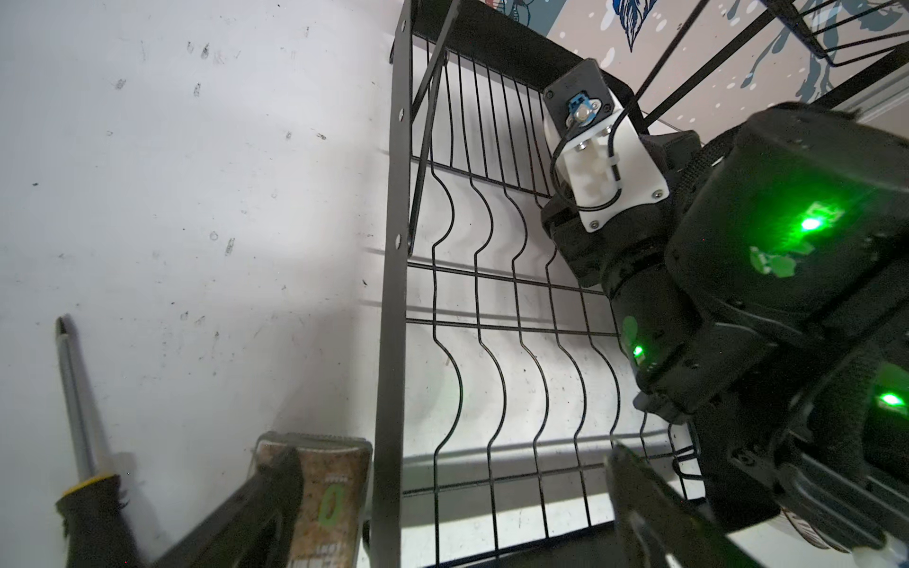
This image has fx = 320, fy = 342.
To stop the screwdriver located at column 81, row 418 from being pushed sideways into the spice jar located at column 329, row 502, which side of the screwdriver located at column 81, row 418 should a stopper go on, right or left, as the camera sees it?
right

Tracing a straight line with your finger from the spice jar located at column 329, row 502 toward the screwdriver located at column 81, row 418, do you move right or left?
left

